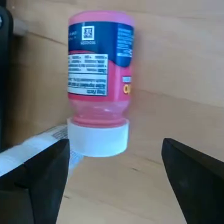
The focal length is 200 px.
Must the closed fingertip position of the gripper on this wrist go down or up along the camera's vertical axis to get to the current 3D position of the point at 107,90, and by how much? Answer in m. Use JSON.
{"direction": "up", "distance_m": 0.031}

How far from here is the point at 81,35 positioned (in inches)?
4.32

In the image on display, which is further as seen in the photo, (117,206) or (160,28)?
(117,206)

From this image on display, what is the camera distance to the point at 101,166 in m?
0.16

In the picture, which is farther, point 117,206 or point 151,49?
point 117,206

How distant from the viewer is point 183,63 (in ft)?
0.42

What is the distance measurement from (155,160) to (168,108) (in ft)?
0.12

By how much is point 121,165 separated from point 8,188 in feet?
0.35

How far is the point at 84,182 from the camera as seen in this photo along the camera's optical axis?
167 mm

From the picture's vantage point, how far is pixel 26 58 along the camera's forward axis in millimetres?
163

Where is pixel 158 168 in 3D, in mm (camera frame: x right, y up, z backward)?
(32, -40, -145)

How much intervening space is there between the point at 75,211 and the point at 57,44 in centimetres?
14.2

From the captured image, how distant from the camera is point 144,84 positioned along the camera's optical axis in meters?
0.14

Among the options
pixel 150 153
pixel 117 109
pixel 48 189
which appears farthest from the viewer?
pixel 150 153

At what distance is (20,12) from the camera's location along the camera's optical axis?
0.518ft

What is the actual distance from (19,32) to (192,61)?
13.1 cm

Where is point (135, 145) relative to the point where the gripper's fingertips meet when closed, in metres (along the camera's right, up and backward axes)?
(0.016, -0.005, -0.037)

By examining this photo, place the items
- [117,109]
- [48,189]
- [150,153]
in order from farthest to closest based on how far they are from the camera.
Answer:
[150,153] → [117,109] → [48,189]

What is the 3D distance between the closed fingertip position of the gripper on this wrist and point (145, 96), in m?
0.05

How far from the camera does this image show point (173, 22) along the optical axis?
126mm

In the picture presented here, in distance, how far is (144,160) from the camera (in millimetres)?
147

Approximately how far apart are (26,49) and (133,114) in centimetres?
10.2

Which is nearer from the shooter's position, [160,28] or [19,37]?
[160,28]

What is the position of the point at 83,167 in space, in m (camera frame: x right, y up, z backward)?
(-0.024, -0.046, -0.165)

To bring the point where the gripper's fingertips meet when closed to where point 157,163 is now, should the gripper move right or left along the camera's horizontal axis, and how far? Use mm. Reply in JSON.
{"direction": "right", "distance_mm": 31}

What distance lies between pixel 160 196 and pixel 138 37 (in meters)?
0.11

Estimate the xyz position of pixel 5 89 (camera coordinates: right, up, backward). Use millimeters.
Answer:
(-76, 16, -138)
